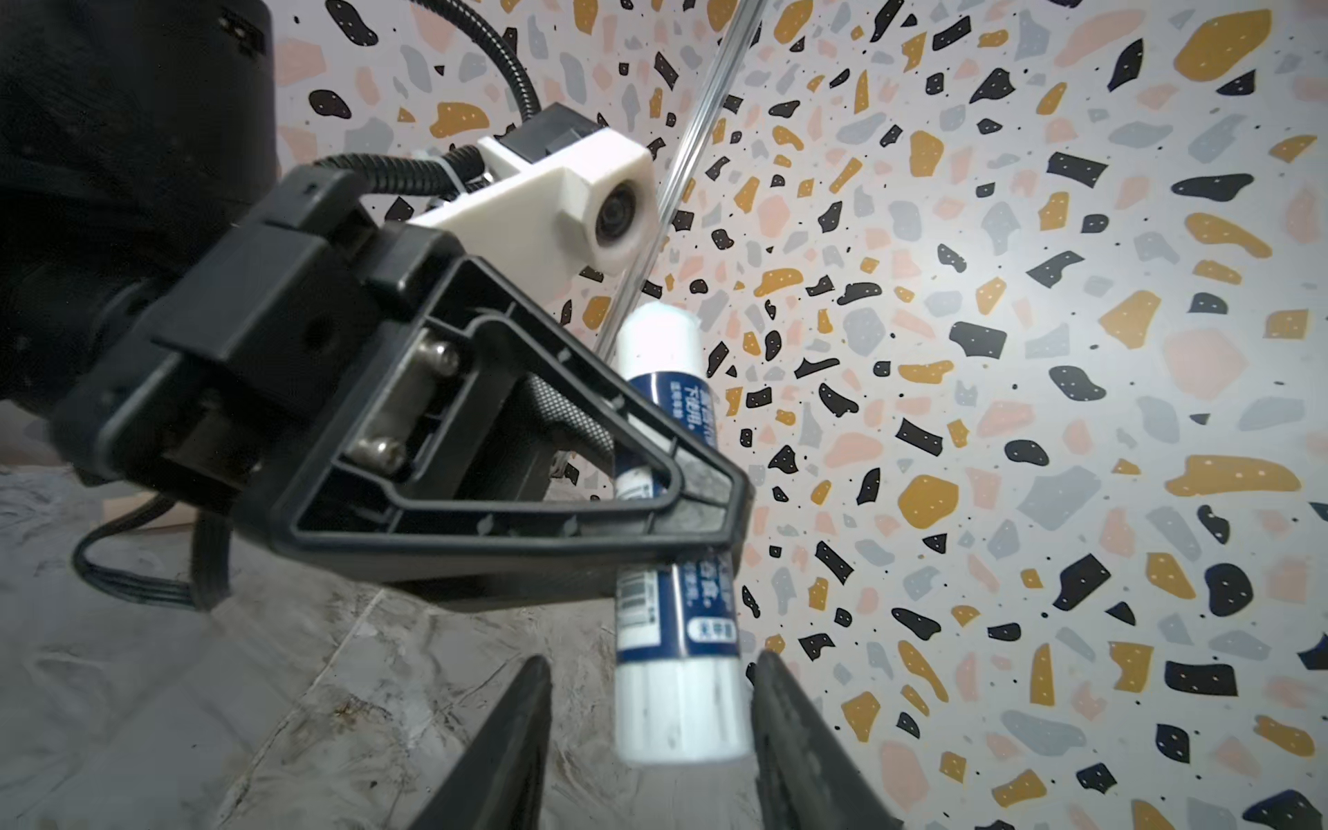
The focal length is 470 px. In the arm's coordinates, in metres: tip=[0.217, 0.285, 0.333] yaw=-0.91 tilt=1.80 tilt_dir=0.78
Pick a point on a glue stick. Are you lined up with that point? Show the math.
Glue stick: at (675, 611)
Spot straight below the gripper: (648, 676)
Offset right in the picture ≈ -0.004 m
Offset up in the picture ≈ -0.005 m, after correcting for the viewing angle (in raw pixels, the point is above the landing spot)
Picture right, in the arm's axes = (cos(yaw), sin(yaw)) = (cos(-0.91), sin(-0.91)) = (0.614, -0.790)
Picture up, in the arm's axes = (-sin(yaw), cos(yaw)) = (0.790, 0.614)
Move = offset right * picture right + offset up * picture up = -0.004 * (0.614, -0.790) + (-0.005) * (0.790, 0.614) = (-0.006, 0.000) m
Target = tip + move = (0.217, 0.285) + (-0.006, 0.000) = (0.211, 0.285) m
Length of the move = sqrt((-0.006)^2 + 0.000^2) = 0.006 m
Lined up (within 0.02 m)? 0.006 < 0.02, so yes
